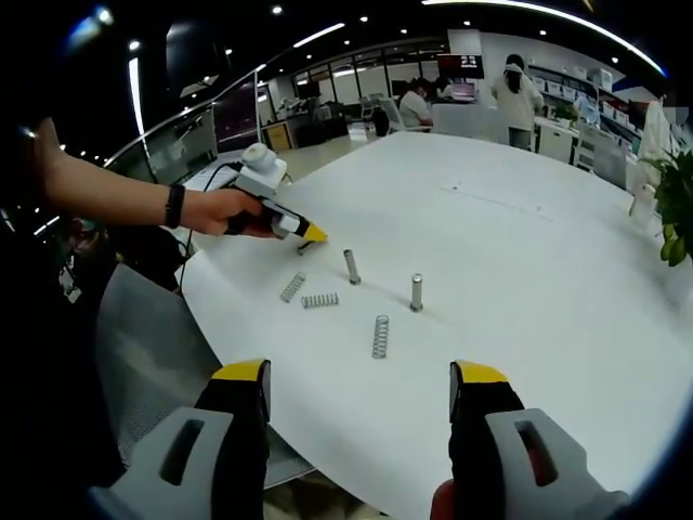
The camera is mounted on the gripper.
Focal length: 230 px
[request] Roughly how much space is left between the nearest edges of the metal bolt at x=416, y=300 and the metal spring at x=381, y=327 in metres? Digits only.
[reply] 0.031
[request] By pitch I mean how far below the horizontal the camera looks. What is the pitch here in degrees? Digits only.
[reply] 41
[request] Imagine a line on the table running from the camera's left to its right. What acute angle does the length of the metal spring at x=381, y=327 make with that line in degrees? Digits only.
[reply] 80
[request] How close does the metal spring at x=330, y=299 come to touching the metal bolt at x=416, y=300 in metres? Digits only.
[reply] 0.099
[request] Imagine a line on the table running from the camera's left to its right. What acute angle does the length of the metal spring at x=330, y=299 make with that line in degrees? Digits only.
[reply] 2
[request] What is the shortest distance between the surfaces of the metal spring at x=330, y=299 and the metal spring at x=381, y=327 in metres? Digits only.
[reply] 0.063
